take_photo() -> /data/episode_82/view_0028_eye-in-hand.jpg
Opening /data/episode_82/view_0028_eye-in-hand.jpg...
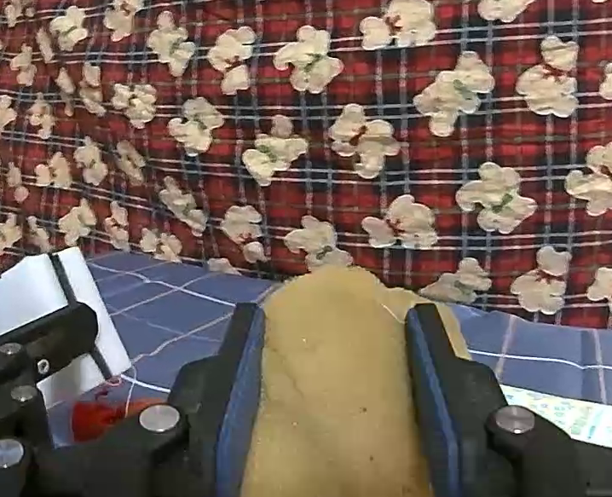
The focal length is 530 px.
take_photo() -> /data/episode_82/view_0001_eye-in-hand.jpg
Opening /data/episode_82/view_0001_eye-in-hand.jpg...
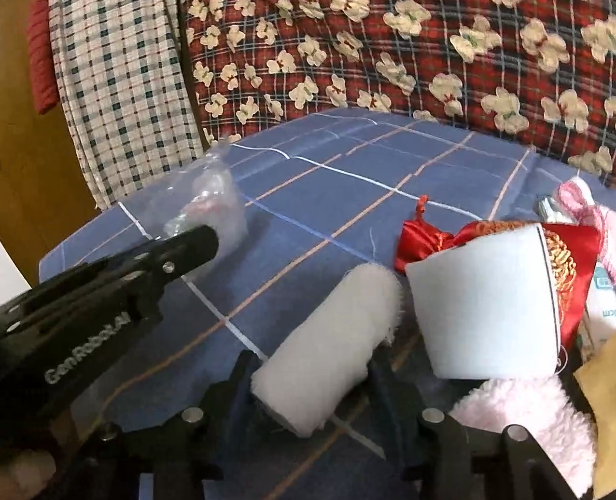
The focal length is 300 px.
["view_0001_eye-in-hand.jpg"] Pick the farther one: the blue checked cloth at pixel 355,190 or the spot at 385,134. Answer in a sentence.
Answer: The spot at 385,134 is further.
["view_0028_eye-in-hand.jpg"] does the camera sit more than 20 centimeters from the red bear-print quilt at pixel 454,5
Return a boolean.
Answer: true
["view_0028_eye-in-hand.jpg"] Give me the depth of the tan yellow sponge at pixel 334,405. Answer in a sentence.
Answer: The camera is 9.7 centimeters from the tan yellow sponge at pixel 334,405.
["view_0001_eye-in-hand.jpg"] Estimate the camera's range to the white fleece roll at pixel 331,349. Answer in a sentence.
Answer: The depth is 9.7 centimeters.
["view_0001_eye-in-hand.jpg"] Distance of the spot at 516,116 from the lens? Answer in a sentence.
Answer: It's roughly 32.2 centimeters from the lens.
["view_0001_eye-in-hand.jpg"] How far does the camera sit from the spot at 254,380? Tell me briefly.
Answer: Looks like 9.3 centimeters.
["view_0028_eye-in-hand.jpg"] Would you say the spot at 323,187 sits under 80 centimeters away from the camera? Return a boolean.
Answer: true
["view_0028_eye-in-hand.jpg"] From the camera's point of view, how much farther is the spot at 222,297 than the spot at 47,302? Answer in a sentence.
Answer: The spot at 222,297 is farther by 39.1 centimeters.
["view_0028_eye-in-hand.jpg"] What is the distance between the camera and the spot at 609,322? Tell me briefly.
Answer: Roughly 47.7 centimeters.
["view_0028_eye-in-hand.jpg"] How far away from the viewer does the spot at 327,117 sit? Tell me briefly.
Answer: 52.6 centimeters.
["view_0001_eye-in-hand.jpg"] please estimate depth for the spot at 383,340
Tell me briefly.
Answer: 11.2 centimeters or so.
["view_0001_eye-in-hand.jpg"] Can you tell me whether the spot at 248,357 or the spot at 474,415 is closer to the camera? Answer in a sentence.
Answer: The spot at 474,415 sits closer.
